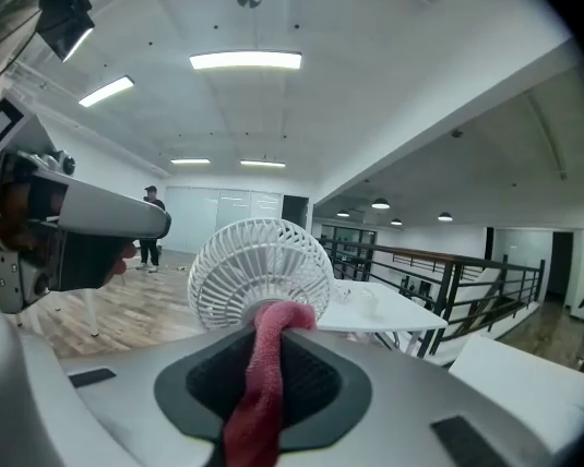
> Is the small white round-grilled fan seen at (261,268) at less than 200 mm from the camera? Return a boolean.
True
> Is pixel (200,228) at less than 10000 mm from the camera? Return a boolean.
True
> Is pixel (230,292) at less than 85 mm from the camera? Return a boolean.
False
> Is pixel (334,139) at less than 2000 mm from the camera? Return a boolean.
False
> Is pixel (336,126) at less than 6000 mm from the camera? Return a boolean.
True
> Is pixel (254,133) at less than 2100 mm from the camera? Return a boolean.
False
